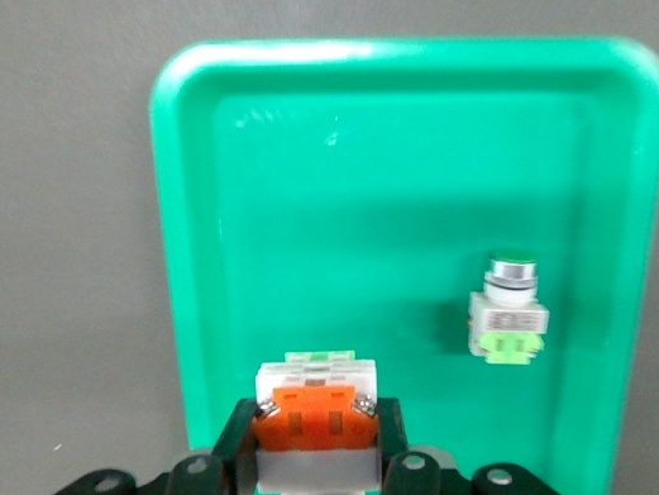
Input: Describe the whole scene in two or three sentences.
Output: A shiny green tray sits on a plain grey surface, with a small push-button-like part with a metal collar lying inside it on the right. At the bottom edge, black gripper fingers are around a white and orange component with a bit of green at its top.
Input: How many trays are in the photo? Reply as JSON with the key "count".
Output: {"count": 1}
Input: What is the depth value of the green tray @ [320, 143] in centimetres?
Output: 27.9 centimetres, roughly.
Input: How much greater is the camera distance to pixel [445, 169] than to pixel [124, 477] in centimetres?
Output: Pixel [445, 169] sits 16.6 centimetres further back.
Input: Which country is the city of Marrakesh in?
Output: Marrakesh is in Morocco.
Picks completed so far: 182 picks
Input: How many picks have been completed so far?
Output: So far, 182 picks have been completed.
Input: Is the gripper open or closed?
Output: The gripper is closed around a component.
